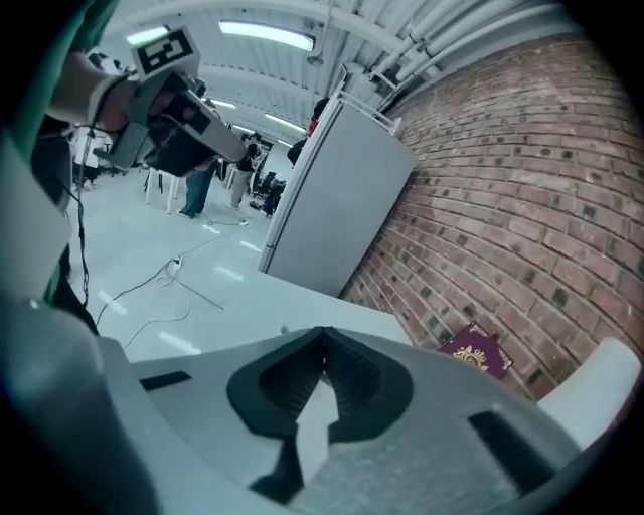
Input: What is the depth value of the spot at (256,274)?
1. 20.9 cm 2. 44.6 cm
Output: 2
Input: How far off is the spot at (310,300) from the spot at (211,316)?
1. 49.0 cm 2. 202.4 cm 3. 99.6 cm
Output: 3
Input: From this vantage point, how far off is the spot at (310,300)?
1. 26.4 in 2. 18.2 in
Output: 2
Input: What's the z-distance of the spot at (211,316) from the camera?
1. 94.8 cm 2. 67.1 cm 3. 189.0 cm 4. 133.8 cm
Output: 1
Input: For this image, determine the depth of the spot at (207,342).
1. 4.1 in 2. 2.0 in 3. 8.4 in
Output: 3
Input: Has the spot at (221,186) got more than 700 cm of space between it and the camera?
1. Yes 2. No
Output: 2
